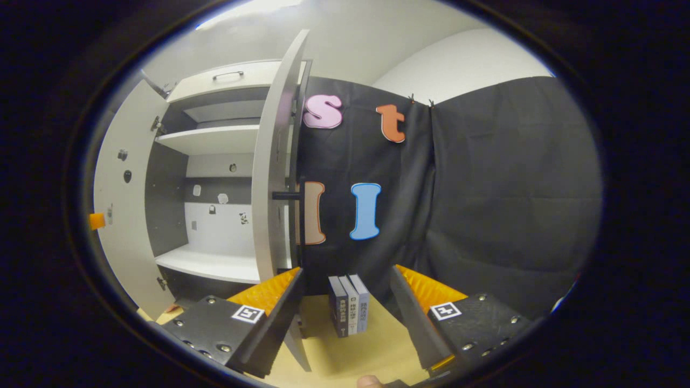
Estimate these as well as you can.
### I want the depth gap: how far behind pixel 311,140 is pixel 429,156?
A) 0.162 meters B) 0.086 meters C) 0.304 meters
A

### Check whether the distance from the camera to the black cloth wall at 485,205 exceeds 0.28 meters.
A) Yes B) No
A

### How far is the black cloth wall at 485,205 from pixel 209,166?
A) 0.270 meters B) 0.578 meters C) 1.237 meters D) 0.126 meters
C

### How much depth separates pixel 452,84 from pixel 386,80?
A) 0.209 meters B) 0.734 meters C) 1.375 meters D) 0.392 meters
B

